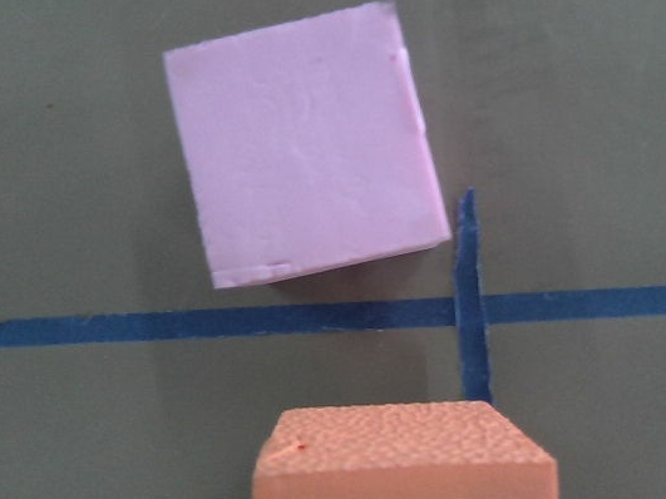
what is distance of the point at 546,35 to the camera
About 19.9 centimetres

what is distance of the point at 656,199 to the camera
About 19.4 centimetres

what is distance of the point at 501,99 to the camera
About 19.9 centimetres

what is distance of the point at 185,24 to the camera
About 20.9 centimetres

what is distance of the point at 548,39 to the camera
About 19.8 centimetres

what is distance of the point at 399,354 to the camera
About 20.0 centimetres

